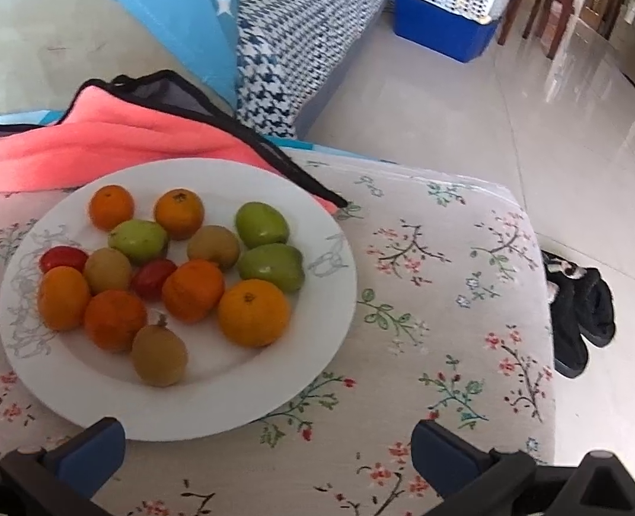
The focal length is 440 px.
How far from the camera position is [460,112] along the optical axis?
3.949ft

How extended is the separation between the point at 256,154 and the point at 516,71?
5.764ft

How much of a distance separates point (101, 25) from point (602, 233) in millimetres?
1099

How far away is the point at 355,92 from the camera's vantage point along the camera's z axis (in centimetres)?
117.0

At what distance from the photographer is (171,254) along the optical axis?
25.0cm

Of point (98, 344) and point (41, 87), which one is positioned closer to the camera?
point (98, 344)

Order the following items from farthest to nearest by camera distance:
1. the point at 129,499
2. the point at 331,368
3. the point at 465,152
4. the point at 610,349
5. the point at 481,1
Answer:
the point at 481,1 > the point at 465,152 > the point at 610,349 > the point at 331,368 > the point at 129,499

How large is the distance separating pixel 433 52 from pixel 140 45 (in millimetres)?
1483

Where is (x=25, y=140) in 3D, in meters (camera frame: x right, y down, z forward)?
(-0.217, -0.098, 0.275)

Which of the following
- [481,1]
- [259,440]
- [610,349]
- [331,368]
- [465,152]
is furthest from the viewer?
[481,1]

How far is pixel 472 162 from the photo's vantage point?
3.331 feet

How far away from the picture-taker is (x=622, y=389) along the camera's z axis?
634 millimetres

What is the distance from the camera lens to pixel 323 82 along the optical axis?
810mm

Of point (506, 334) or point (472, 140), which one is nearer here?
point (506, 334)

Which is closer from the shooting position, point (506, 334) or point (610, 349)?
point (506, 334)

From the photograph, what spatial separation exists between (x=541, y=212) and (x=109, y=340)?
0.98m

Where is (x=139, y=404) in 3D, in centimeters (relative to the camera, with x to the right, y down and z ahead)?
(-8.0, 6.5, 18.1)

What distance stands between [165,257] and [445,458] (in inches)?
7.45

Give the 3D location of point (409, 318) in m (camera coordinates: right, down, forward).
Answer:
(0.055, 0.035, 0.254)

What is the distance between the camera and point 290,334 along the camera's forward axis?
21.9 cm

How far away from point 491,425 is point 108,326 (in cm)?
20.5

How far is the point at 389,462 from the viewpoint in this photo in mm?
193

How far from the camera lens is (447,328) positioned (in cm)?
25.4
